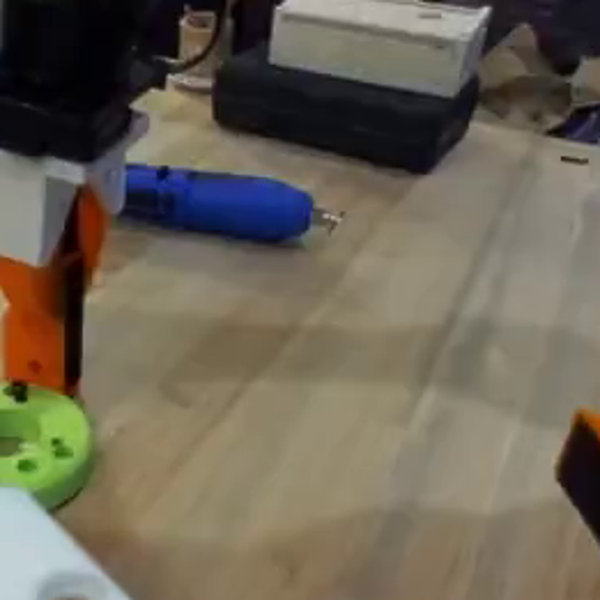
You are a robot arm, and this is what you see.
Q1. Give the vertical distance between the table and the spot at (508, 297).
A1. Its height is 0.0 centimetres.

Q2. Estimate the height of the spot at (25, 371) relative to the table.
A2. It's 2.1 centimetres up.

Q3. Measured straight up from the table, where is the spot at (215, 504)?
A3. Its height is 0.0 centimetres.

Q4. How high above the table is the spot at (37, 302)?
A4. Its height is 6.8 centimetres.

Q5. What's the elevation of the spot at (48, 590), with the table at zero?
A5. It's 20.1 centimetres up.

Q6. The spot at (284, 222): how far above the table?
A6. It's 2.4 centimetres up.

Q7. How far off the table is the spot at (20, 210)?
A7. Its height is 12.8 centimetres.

